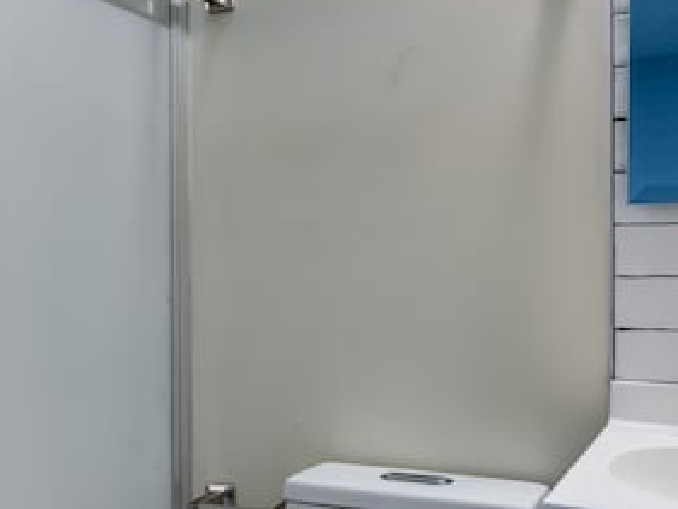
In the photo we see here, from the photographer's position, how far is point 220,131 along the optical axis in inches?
60.2

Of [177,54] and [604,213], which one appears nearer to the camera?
[604,213]

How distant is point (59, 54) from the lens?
1.38 meters

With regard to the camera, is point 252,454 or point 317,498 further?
point 252,454

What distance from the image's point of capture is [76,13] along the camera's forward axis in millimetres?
1401

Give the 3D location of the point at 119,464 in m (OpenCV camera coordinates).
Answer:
(-0.38, 0.37, 1.43)

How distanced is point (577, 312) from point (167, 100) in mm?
846

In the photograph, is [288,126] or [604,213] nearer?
[604,213]

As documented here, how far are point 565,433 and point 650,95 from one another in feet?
1.74

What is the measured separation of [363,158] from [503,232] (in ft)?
0.93

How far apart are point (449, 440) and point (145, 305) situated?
1.97ft

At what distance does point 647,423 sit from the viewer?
1.13 meters

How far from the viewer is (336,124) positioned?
141 centimetres

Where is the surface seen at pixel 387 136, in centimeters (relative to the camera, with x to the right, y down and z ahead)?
(9, -20, 136)

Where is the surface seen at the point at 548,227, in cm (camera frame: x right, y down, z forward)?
(33, -4, 123)

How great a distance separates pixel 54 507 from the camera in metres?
1.35

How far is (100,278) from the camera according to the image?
55.7 inches

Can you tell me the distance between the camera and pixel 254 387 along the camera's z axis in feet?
4.86

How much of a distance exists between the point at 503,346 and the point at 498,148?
0.32m

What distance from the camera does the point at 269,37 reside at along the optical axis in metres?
1.48

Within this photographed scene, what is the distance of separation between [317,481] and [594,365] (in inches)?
18.2
